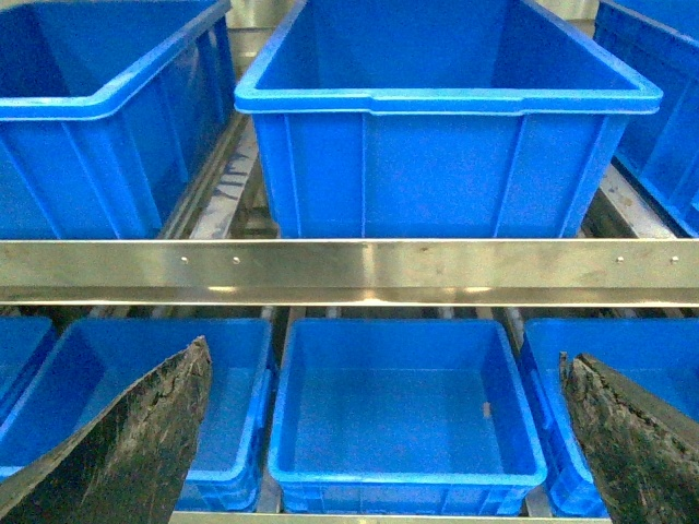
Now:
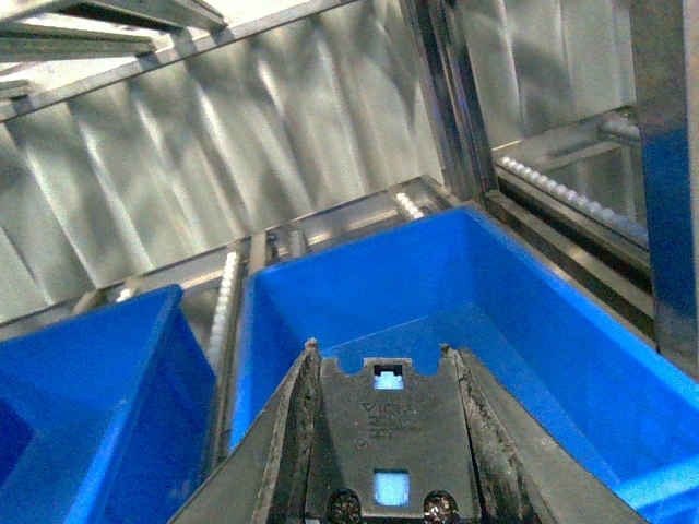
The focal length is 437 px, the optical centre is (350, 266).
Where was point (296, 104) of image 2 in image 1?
out of view
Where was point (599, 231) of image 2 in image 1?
hidden
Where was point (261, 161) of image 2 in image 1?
out of view
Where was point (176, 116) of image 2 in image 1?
out of view
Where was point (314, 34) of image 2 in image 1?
out of view
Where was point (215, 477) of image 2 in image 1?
on the gripper
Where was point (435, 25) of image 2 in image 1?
out of view
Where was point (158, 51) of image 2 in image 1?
out of view
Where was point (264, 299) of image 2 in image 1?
[299, 27]
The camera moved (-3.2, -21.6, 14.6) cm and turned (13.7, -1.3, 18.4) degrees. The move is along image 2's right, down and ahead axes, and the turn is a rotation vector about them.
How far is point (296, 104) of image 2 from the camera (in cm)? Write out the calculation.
In image 1: out of view, so can't triangulate
Depth ≈ 108.1 cm
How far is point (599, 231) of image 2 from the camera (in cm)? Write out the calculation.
In image 1: hidden, so can't triangulate
Depth ≈ 77.2 cm
